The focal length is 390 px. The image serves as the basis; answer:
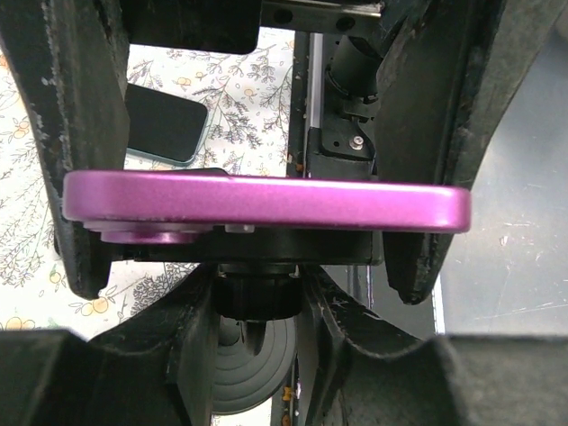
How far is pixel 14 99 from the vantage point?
34.8cm

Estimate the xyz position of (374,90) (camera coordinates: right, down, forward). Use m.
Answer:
(0.092, -0.126, 0.403)

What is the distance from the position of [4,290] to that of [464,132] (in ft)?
1.08

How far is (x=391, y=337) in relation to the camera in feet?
0.24

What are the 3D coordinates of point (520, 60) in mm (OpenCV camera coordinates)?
(45, -29, 76)

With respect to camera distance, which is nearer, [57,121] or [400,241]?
[57,121]

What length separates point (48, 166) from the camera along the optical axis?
0.07 meters

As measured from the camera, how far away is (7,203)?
0.31 m

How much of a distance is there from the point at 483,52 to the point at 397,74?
0.04 meters

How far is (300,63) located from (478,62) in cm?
38.8

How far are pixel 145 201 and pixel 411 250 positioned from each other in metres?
0.06

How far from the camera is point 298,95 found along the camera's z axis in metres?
0.42

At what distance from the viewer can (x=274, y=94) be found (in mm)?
413

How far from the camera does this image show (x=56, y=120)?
69 mm

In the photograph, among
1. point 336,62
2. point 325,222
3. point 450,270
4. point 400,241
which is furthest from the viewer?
point 336,62

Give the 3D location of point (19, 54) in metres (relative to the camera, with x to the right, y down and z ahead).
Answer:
(-0.045, -0.027, 0.064)

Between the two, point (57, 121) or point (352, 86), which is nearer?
point (57, 121)

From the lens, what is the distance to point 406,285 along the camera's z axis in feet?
0.31

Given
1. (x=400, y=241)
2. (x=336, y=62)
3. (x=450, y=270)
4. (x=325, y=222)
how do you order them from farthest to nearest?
(x=336, y=62) > (x=450, y=270) > (x=400, y=241) > (x=325, y=222)

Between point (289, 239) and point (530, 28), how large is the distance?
0.07 meters

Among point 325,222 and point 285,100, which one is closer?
point 325,222

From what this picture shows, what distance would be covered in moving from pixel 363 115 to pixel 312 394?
36.3 cm

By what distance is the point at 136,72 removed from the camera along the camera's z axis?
15.29 inches
